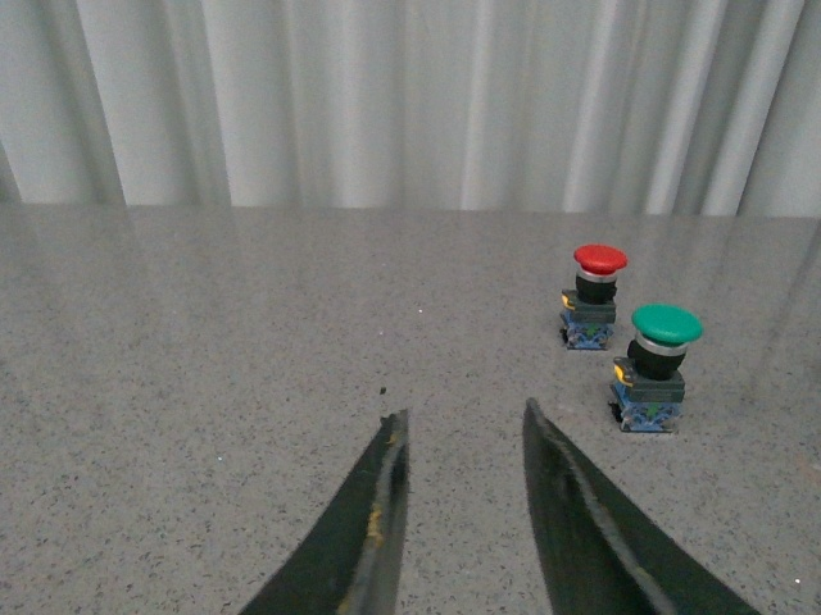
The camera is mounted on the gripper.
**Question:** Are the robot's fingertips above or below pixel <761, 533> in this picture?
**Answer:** Above

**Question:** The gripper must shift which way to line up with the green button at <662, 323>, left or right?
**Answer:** Right

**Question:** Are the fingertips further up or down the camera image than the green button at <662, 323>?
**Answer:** Down

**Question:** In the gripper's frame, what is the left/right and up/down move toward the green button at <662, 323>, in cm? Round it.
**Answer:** 14 cm to the right, 8 cm down

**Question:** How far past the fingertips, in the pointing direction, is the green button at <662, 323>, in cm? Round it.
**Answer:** About 17 cm

